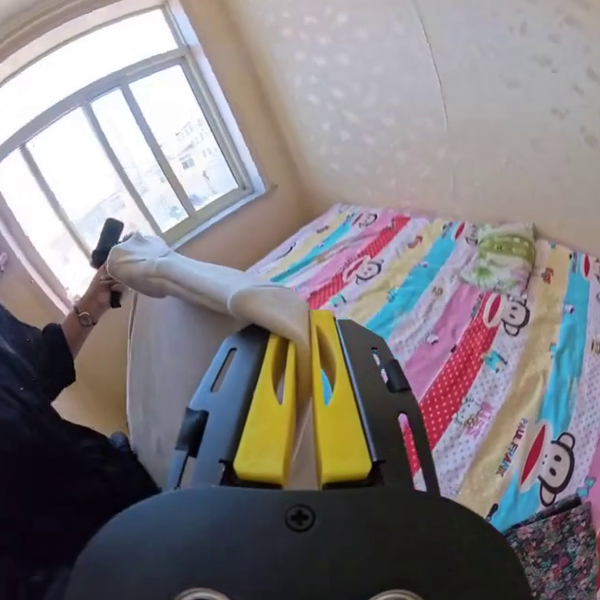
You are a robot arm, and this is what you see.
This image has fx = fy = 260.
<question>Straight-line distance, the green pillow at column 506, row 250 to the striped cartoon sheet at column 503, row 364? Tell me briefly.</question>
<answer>I'd say 47.2 cm.</answer>
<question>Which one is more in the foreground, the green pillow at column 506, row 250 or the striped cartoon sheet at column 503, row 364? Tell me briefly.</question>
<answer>The nearer one is the striped cartoon sheet.</answer>
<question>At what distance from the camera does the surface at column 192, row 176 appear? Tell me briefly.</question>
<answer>Maybe 161.7 cm.</answer>
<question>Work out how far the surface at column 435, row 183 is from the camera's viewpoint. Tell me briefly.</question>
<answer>I'd say 107.5 cm.</answer>
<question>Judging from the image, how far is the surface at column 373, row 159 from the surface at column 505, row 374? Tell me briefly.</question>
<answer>It's about 120.9 cm.</answer>
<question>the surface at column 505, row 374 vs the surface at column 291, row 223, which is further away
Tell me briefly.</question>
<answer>Farther: the surface at column 291, row 223</answer>
